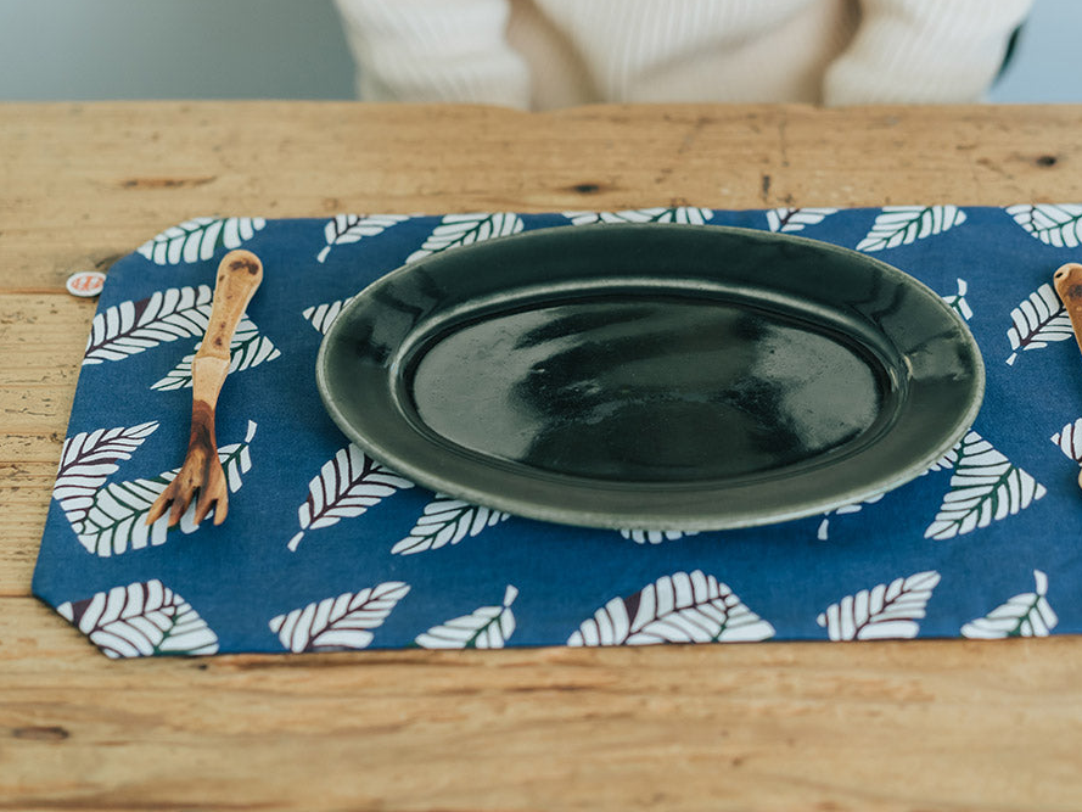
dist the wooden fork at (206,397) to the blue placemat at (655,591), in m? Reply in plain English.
Between the wooden fork at (206,397) and the blue placemat at (655,591), the distance is 0.187 m.

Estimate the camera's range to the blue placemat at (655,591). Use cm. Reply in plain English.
Seen from the camera, the blue placemat at (655,591) lies at a depth of 49.1 cm.

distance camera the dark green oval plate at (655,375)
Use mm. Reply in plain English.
Looking through the camera, the dark green oval plate at (655,375) is about 557 mm away.

